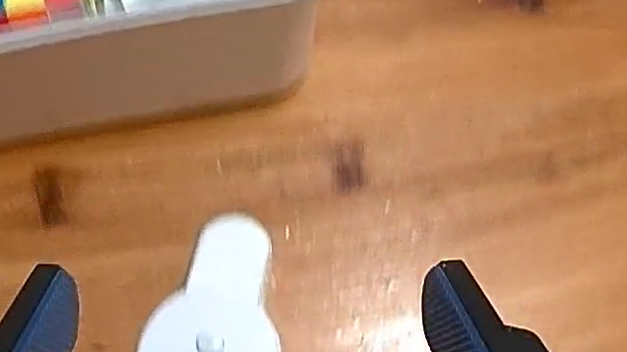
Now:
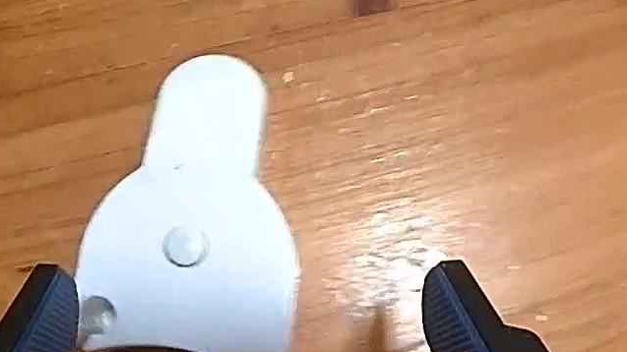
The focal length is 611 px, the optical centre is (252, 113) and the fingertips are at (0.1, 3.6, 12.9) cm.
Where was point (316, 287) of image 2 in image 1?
out of view
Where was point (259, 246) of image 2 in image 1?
[257, 348]
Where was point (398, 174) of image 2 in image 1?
[356, 304]
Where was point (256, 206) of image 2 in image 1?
[257, 321]
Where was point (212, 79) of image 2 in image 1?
[234, 232]
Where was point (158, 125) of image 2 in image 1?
[197, 260]
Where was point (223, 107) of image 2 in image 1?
[241, 252]
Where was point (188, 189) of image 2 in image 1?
[214, 306]
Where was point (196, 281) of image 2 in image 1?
out of view
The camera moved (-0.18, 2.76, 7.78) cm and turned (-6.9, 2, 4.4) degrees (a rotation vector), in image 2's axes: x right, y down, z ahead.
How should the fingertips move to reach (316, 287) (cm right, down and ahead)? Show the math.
Same point in image 1: out of view, so can't triangulate
Estimated depth ≈ 15.0 cm
Right of the camera = (x − centre x) × depth ÷ focal length = (316 − 252) × 15.0 ÷ 611 = 1.6 cm
Down from the camera = (y − centre y) × depth ÷ focal length = (287 − 113) × 15.0 ÷ 611 = 4.3 cm
From the fingertips = (right, down, depth) − fingertips = (1.6, 4.3, 15.0) − (0.1, 3.6, 12.9) = (1.5, 0.7, 2.1) cm
Between the fingers? no
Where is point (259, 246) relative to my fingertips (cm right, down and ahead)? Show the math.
Same point in image 1: (257, 348)
Lens distortion: too large to triangulate
Estimated depth ≈ 13.7 cm
Right of the camera = (x − centre x) × depth ÷ focal length = (259 − 252) × 13.7 ÷ 611 = 0.2 cm
Down from the camera = (y − centre y) × depth ÷ focal length = (246 − 113) × 13.7 ÷ 611 = 3.0 cm
From the fingertips = (right, down, depth) − fingertips = (0.2, 3.0, 13.7) − (0.1, 3.6, 12.9) = (0.1, -0.6, 0.8) cm
Between the fingers? maybe
